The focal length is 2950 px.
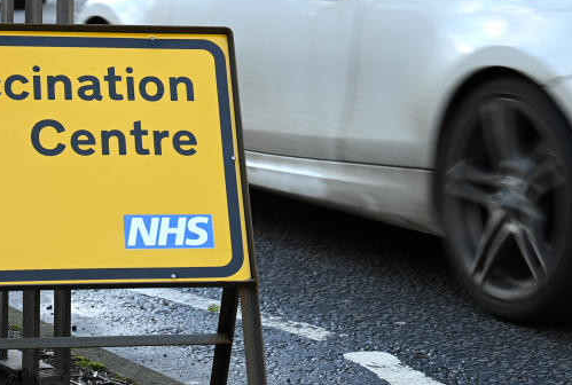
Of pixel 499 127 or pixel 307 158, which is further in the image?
pixel 307 158

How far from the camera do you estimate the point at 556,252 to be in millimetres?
8045

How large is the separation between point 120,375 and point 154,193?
3.58ft

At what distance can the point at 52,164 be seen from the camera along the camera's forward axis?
20.6 ft

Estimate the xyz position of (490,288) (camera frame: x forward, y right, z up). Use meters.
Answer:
(8.64, 0.60, -0.28)

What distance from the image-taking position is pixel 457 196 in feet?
28.8

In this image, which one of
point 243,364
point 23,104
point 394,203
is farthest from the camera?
point 394,203

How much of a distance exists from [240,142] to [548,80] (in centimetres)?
166

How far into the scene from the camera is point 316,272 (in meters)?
10.0

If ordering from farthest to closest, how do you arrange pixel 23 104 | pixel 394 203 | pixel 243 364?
pixel 394 203 > pixel 243 364 > pixel 23 104

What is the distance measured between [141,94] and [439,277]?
351 cm

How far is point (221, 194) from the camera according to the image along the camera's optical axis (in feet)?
21.0

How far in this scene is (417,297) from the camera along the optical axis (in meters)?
9.28

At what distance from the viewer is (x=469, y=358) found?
7906 millimetres

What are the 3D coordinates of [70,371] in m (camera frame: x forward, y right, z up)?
(7.02, -0.51, -0.43)

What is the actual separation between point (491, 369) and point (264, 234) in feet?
12.1

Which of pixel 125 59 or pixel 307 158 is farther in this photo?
pixel 307 158

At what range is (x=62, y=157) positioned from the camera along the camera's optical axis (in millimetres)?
6287

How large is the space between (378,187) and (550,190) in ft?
4.52

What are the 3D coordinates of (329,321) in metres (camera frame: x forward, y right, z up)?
(8.72, 0.13, -0.38)

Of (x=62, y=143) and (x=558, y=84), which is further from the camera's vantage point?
(x=558, y=84)

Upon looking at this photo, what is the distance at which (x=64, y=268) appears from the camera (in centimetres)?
609

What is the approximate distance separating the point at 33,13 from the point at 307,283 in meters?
3.27
